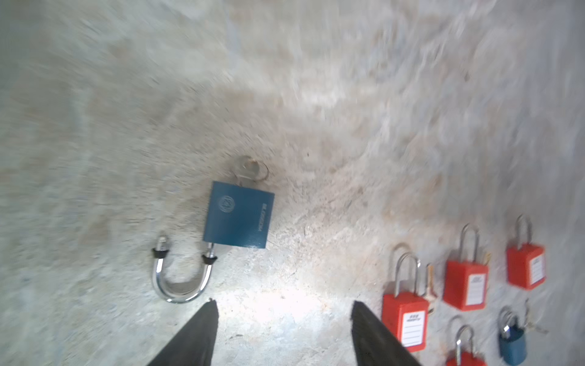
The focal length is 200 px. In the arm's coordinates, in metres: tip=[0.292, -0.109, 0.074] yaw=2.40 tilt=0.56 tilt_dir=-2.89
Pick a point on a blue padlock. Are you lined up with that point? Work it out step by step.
Blue padlock: pixel (238, 215)
Spot straight below the gripper: (251, 262)
Offset right in the picture ≈ -0.012 m
Offset up in the picture ≈ 0.037 m
Picture right, in the arm's axes = (cos(yaw), sin(yaw)) = (cos(2.40), sin(2.40)) = (-0.737, 0.675)
Picture up, in the arm's axes = (-sin(yaw), cos(yaw)) = (-0.675, -0.737)
Move = offset right · picture right + offset up · picture up = -0.012 · (-0.737, 0.675) + 0.037 · (-0.675, -0.737) = (-0.016, -0.035) m
Goal = tip + move = (0.292, -0.109) + (-0.016, -0.035) = (0.276, -0.144) m
Distance to move = √((-0.016)² + (-0.035)²) = 0.038 m
Lined up (within 0.02 m)? 0.038 ≥ 0.02, so no
